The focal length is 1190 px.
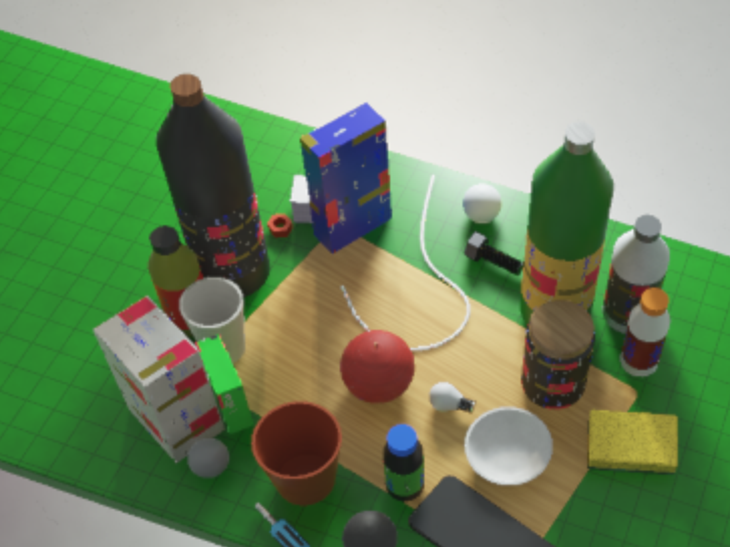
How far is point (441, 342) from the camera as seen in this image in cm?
140.4

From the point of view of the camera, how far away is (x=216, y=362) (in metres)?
1.305

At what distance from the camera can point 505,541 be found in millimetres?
1247

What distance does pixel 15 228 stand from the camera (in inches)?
60.60

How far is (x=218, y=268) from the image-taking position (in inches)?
55.53

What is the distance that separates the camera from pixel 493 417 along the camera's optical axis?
1.325 m

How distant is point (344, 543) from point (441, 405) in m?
0.198

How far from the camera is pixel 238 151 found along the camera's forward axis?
50.70 inches

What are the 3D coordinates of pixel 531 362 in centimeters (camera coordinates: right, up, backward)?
(18.1, -9.7, -128.9)

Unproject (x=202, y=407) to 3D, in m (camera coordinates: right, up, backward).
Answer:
(-0.170, -0.142, -1.296)

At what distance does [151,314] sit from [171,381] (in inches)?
2.89

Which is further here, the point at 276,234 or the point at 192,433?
the point at 276,234

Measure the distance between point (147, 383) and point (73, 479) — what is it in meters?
0.198

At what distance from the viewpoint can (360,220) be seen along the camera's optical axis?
1.480 m

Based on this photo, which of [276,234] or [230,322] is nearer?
[230,322]

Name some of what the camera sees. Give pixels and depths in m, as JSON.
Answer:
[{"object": "bowl", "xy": [507, 445], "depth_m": 1.319}, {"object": "cup", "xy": [298, 451], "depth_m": 1.324}, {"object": "box", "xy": [348, 175], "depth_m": 1.404}]

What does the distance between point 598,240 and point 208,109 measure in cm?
42.4
